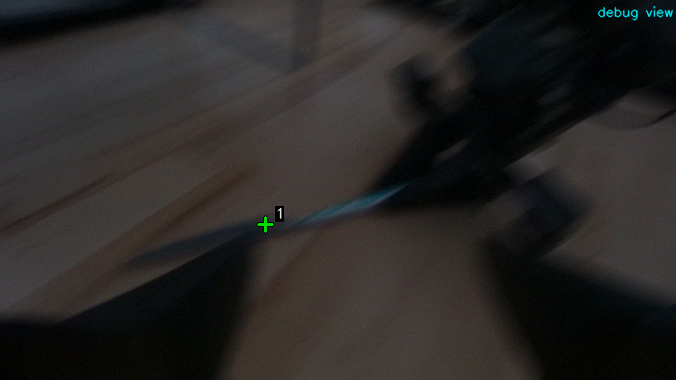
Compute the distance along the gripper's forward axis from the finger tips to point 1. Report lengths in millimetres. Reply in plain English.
118 millimetres more.

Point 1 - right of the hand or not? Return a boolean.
false

